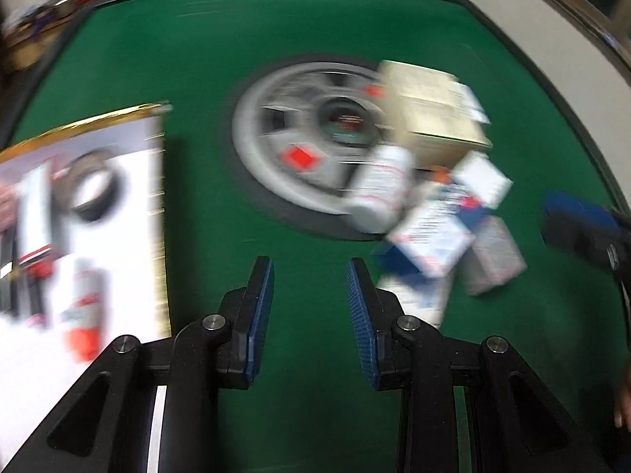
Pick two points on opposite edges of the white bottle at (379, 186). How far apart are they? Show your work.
True span ~ 6.9 cm
Opposite edges: (362, 231), (396, 145)
Span in the image = sqrt((396 - 362)**2 + (231 - 145)**2) = 92 px
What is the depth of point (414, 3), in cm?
47.6
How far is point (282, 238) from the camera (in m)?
0.209
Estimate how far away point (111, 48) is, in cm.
32.0
